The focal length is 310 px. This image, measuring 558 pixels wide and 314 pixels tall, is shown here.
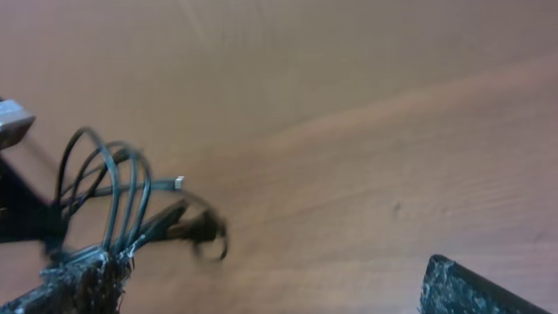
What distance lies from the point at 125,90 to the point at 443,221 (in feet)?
2.377

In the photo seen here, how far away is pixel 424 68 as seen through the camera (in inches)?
23.07

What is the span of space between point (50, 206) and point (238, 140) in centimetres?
53.0

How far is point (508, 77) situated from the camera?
1.731ft

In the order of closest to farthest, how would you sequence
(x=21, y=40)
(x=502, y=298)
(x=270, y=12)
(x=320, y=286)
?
(x=502, y=298) → (x=320, y=286) → (x=270, y=12) → (x=21, y=40)

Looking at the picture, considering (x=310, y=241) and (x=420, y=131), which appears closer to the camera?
(x=310, y=241)

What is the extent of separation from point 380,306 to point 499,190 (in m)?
0.206

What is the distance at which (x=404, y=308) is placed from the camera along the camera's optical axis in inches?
12.52

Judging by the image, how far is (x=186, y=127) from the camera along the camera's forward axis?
0.781m

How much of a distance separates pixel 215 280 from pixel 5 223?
284mm

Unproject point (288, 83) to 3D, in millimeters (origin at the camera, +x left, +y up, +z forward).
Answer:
(-21, 157, 657)

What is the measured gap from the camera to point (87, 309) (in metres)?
0.078

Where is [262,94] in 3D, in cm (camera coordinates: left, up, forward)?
(3.7, 13.9, 68.4)

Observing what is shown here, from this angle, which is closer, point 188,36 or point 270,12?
point 270,12

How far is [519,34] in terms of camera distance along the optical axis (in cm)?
52.4

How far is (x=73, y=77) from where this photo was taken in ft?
2.453

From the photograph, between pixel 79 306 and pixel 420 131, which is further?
pixel 420 131

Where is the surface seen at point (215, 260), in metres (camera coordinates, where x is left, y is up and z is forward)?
(0.101, -0.165, 0.485)

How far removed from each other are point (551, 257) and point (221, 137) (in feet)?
2.135

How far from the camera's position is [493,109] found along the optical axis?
0.485 metres

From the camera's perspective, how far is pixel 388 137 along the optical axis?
1.767 ft

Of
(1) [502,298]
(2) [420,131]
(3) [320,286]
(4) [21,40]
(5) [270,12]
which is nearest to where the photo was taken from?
(1) [502,298]

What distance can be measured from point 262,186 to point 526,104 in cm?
44.8
